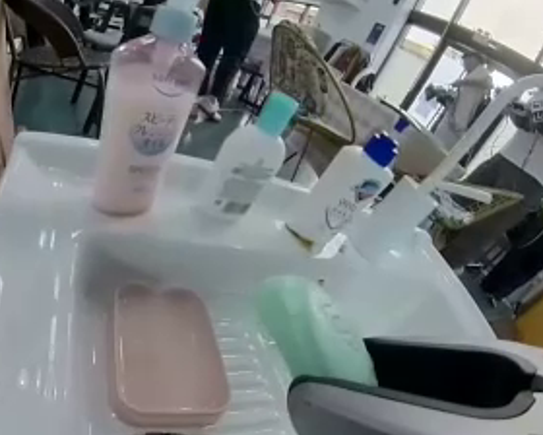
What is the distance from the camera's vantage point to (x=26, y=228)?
162mm

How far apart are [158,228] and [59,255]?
0.099 meters

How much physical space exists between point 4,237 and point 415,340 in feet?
0.871

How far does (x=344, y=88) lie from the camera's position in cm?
130.9

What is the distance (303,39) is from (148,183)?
1.036m

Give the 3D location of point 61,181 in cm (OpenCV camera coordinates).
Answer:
(-18.4, -4.2, 22.4)

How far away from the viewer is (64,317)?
0.141 meters

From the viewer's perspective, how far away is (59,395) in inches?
4.13

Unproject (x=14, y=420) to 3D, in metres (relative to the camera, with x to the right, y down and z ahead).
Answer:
(-0.112, 0.090, 0.077)

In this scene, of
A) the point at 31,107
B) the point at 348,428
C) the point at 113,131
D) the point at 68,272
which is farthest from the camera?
the point at 31,107

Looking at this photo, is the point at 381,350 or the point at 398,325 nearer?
the point at 381,350

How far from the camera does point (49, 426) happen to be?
0.089 meters

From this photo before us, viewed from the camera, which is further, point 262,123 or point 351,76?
point 351,76

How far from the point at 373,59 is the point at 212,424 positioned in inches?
252.01

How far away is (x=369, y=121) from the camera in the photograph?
1268mm

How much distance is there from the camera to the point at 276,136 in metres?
0.273

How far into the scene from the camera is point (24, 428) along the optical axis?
0.078 meters

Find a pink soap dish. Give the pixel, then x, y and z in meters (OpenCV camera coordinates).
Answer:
(169, 352), at (-0.069, 0.096, 0.186)
